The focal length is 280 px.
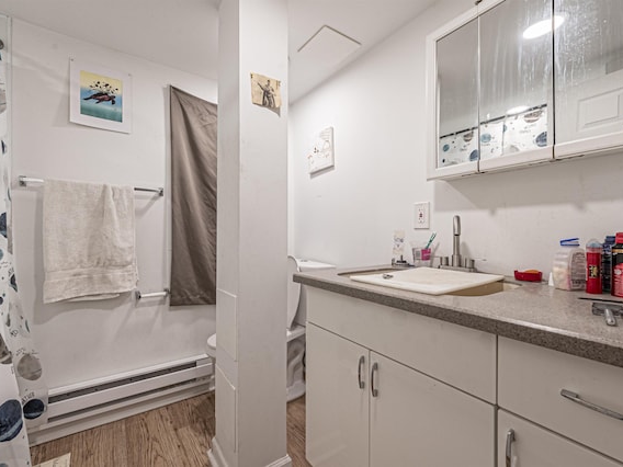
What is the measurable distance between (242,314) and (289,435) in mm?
867

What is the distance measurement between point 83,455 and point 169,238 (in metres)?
1.24

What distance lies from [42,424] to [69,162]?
4.74ft

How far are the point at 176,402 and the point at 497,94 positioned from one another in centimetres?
246

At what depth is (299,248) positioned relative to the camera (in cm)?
244

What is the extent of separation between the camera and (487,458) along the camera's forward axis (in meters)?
0.65

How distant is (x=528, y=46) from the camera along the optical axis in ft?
3.44

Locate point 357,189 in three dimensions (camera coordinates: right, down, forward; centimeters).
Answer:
(29, -29, 184)

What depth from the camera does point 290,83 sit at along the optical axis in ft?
7.14

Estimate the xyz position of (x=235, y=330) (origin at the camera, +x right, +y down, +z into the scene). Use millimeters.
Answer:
(-328, 414, 1182)

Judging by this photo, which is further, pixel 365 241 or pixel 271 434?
pixel 365 241

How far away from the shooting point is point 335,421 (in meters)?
1.09

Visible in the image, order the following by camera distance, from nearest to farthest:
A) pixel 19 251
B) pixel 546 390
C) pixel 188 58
pixel 546 390
pixel 19 251
pixel 188 58

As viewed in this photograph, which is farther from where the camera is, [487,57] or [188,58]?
[188,58]

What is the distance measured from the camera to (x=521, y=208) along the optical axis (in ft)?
3.67

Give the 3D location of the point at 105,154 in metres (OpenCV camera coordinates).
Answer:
(-1.31, -0.50, 1.73)

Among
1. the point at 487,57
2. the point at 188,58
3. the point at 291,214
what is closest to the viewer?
the point at 487,57

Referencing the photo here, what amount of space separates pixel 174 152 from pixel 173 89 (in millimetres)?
445

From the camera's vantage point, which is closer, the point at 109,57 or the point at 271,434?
the point at 271,434

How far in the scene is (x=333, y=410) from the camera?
3.58ft

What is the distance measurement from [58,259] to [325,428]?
1.65 m

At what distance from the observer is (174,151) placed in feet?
6.30

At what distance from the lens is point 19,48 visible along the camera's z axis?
58.5 inches
